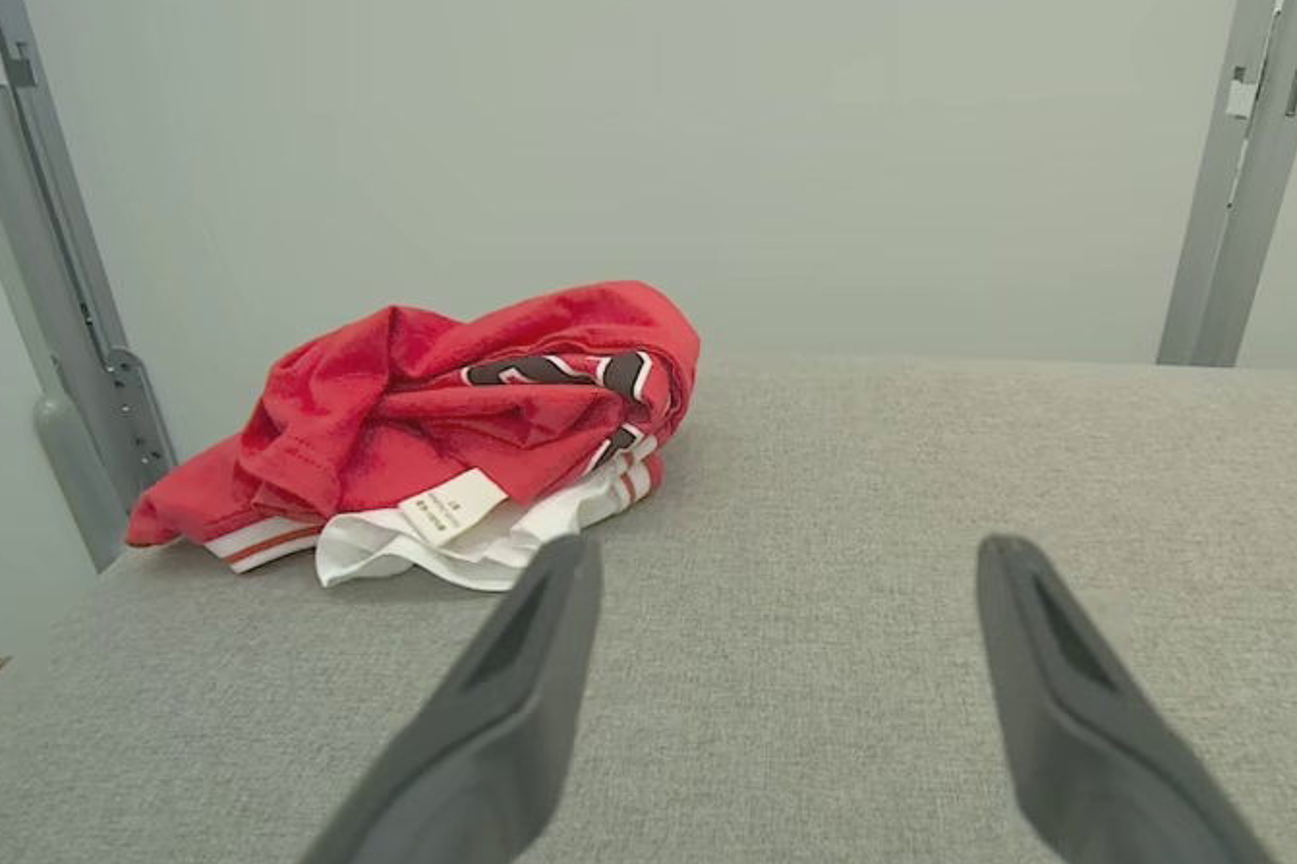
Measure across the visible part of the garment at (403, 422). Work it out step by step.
True size ~ 20.9 cm
Opposite edges: (183, 462), (695, 370)
Apparent size = sqrt((695 - 183)**2 + (462 - 370)**2) = 520 px
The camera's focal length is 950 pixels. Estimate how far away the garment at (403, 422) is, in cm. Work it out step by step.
Depth = focal length * true size / apparent size = 950 * 20.9 / 520 = 38.2 cm
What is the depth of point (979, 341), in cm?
86.5
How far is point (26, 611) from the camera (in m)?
0.742
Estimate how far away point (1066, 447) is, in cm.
43.6
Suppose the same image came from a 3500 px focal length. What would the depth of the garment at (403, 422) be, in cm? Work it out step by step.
Depth = focal length * true size / apparent size = 3500 * 20.9 / 520 = 140.7 cm
